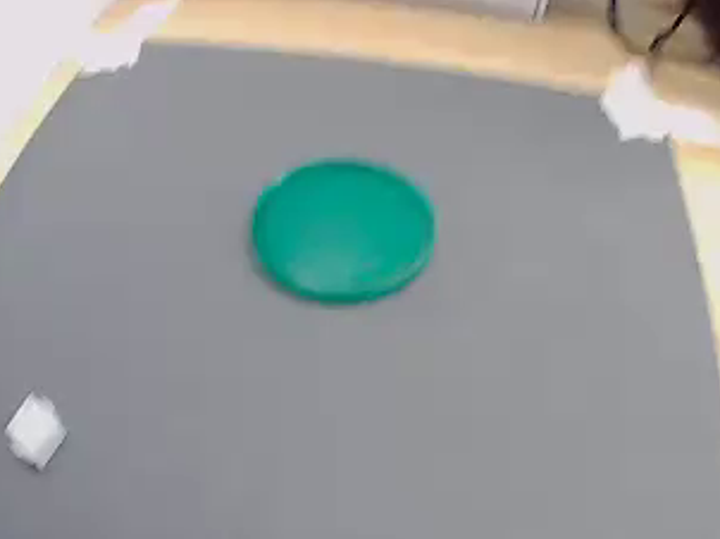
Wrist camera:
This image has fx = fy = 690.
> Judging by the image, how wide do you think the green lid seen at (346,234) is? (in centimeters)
8.6 centimeters.
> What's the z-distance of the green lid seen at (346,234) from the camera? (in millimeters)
312 millimeters.
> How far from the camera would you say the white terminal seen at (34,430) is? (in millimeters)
197 millimeters.
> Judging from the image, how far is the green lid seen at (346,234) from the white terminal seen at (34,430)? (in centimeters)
18.1 centimeters.
